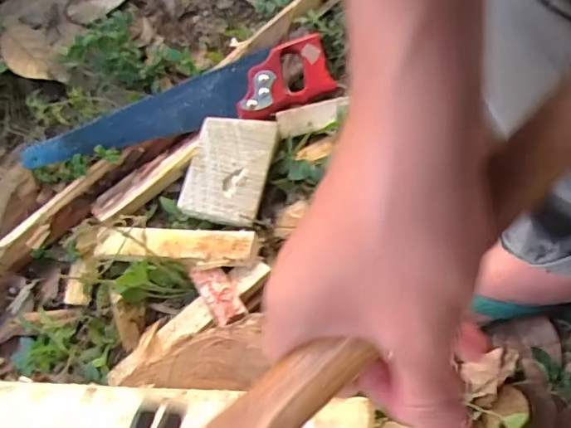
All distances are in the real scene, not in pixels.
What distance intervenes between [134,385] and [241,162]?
294 mm

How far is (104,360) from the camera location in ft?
1.89

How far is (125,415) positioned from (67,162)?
1.309 feet

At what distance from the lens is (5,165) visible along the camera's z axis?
0.74m

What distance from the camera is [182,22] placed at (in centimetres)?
82.3

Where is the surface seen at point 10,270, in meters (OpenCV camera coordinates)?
(-0.341, 0.070, 0.652)

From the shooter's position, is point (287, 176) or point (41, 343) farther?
point (287, 176)

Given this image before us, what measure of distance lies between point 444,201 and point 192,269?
1.593ft

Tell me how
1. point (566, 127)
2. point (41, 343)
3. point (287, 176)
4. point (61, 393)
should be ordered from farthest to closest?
point (287, 176) → point (41, 343) → point (61, 393) → point (566, 127)

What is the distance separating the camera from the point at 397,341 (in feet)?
0.55

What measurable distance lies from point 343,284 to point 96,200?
56.4 cm

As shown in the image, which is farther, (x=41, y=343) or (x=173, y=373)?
(x=41, y=343)

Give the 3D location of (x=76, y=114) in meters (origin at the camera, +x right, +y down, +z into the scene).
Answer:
(-0.281, -0.134, 0.708)

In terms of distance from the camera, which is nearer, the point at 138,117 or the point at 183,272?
the point at 183,272

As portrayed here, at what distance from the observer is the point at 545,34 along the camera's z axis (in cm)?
27.0

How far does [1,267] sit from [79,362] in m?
0.18

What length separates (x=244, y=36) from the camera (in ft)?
2.56

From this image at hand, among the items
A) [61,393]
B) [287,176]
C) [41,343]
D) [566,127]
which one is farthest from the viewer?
[287,176]

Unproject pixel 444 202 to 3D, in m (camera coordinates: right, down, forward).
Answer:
(0.047, -0.003, 0.156)

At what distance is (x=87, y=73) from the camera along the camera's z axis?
752 millimetres

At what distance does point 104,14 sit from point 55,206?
32.9 centimetres

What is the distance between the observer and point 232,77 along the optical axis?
2.315 feet

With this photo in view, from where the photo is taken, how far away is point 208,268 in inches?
23.58
